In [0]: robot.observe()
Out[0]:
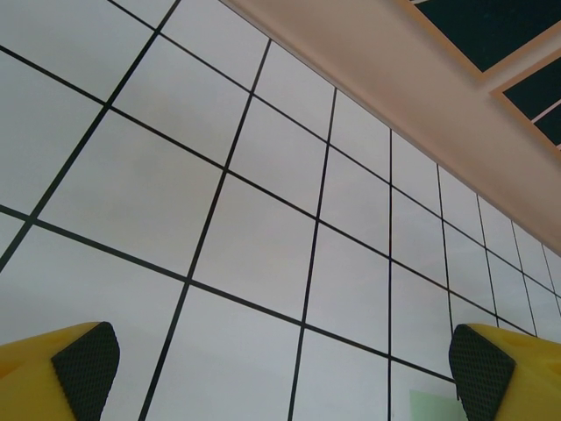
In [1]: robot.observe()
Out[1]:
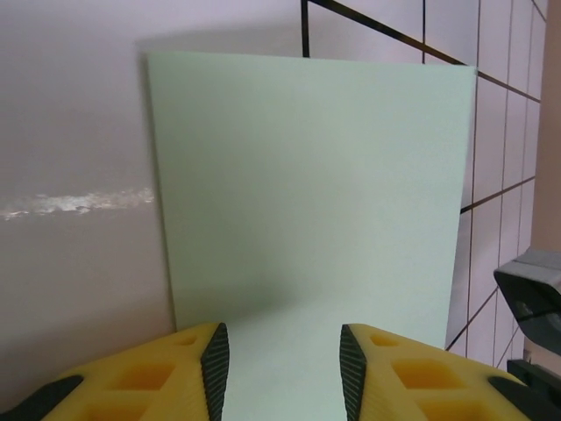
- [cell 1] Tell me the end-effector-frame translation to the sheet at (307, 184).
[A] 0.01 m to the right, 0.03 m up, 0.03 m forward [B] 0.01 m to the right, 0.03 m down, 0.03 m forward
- A
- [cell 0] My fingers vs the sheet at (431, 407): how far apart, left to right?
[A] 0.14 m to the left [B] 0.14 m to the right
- B
